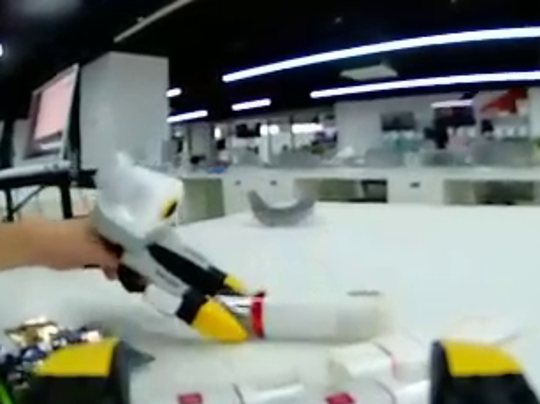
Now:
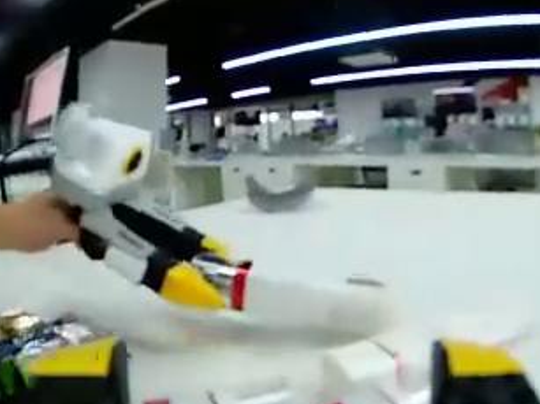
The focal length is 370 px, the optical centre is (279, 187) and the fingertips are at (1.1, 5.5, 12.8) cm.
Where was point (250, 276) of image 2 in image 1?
[265, 303]
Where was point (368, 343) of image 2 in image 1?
[368, 344]
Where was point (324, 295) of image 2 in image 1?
[330, 309]
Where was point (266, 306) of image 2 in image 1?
[281, 323]
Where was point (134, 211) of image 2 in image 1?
[168, 252]
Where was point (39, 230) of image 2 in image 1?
[67, 254]
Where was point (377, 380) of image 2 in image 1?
[375, 374]
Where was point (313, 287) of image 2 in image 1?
[319, 301]
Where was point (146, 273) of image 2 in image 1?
[181, 307]
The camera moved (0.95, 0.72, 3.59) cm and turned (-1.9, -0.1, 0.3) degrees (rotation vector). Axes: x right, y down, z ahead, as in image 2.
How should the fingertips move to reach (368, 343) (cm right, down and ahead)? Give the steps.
In image 1: (368, 344)
Lens distortion: too large to triangulate
Depth by eye ≈ 21.7 cm
Right of the camera ≈ 5.7 cm
Down from the camera ≈ 10.0 cm
From the fingertips = (right, down, depth) - fingertips = (5.7, 10.0, 21.7) - (1.1, 5.5, 12.8) = (4.6, 4.5, 8.9) cm
Between the fingers? no
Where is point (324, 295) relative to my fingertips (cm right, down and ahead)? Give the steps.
In image 1: (330, 309)
Lens distortion: small
With the camera's turn undone = (330, 309) rotated by (1.9, 0.1, -0.3) degrees = (331, 295)
Parallax in x = 331 - 324 = 7 px, too small to triangulate
Depth by eye ≈ 27.7 cm
Right of the camera ≈ 3.5 cm
Down from the camera ≈ 8.4 cm
From the fingertips = (right, down, depth) - fingertips = (3.5, 8.4, 27.7) - (1.1, 5.5, 12.8) = (2.4, 2.9, 14.9) cm
Between the fingers? no
